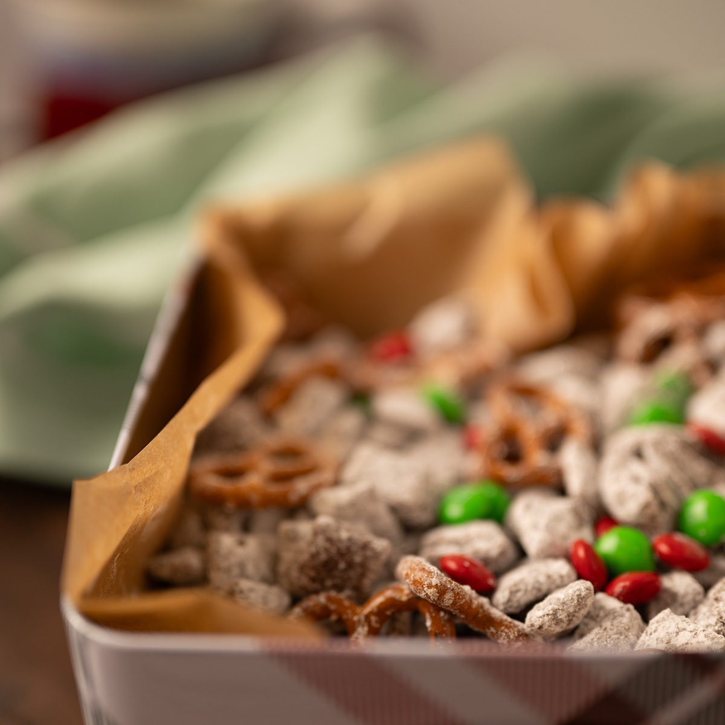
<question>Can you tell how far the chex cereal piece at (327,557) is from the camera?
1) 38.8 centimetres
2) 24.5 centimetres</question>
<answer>2</answer>
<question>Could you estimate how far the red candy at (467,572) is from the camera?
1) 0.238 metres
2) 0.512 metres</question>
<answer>1</answer>
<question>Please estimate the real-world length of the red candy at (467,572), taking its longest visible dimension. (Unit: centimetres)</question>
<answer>1.2 centimetres</answer>
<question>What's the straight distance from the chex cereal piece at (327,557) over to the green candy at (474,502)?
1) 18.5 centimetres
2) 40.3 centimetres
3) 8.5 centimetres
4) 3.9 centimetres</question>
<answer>4</answer>
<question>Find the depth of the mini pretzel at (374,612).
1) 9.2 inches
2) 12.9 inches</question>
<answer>1</answer>
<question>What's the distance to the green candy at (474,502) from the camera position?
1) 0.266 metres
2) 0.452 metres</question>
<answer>1</answer>
